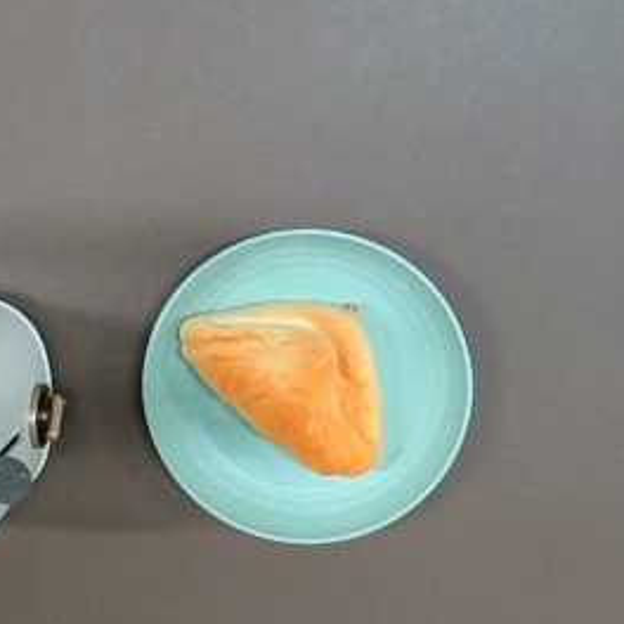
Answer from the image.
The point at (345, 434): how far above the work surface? 36 mm
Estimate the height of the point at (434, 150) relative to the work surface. 0 mm
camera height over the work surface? 552 mm
